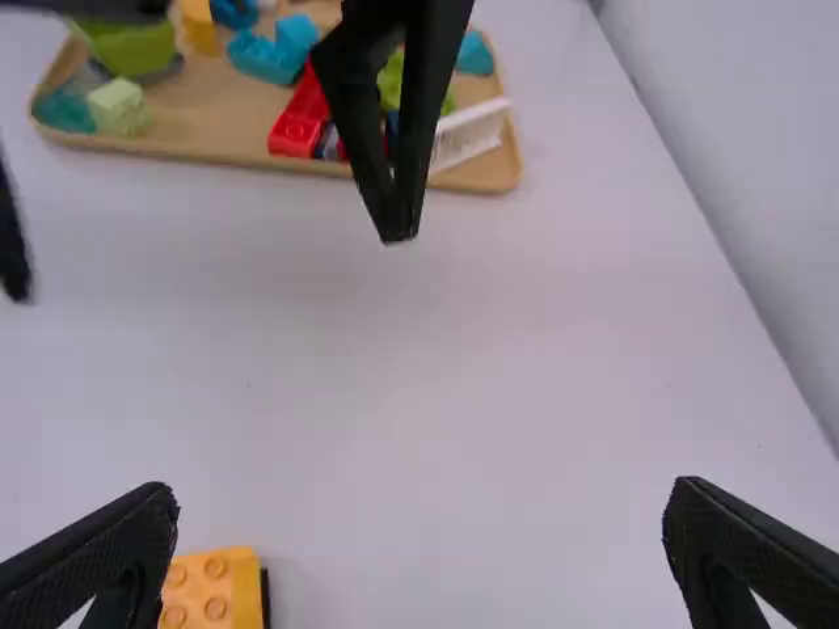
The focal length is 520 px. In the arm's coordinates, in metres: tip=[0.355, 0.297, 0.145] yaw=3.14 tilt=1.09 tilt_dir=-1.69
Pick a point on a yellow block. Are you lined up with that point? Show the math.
Yellow block: at (211, 589)
Spot straight below the gripper: (344, 619)
Error right in the image: about -0.058 m
Error up in the image: about 0.008 m
Image right, in the arm's axes = (cos(yaw), sin(yaw)) = (cos(3.14), sin(3.14)) = (-1.000, 0.002)
Image up, in the arm's axes = (-sin(yaw), cos(yaw)) = (-0.002, -1.000)
Move = error right * image right + error up * image up = -0.058 * (-1.000, 0.002) + 0.008 * (-0.002, -1.000) = (0.058, -0.008) m
Goal = tip + move = (0.355, 0.297) + (0.058, -0.008) = (0.413, 0.289) m
Distance to move = sqrt(0.058^2 + (-0.008)^2) = 0.059 m
Lined up (within 0.02 m)? 0.059 >= 0.02, so no
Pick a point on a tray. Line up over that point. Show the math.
Tray: at (214, 112)
Spot straight below the gripper: (344, 619)
Error right in the image: about -0.137 m
Error up in the image: about 0.356 m
Image right, in the arm's axes = (cos(yaw), sin(yaw)) = (cos(3.14), sin(3.14)) = (-1.000, 0.002)
Image up, in the arm's axes = (-sin(yaw), cos(yaw)) = (-0.002, -1.000)
Move = error right * image right + error up * image up = -0.137 * (-1.000, 0.002) + 0.356 * (-0.002, -1.000) = (0.136, -0.356) m
Goal = tip + move = (0.355, 0.297) + (0.136, -0.356) = (0.491, -0.059) m
Distance to move = sqrt(0.136^2 + (-0.356)^2) = 0.381 m
Lined up to begin with (within 0.02 m)? 0.381 >= 0.02, so no
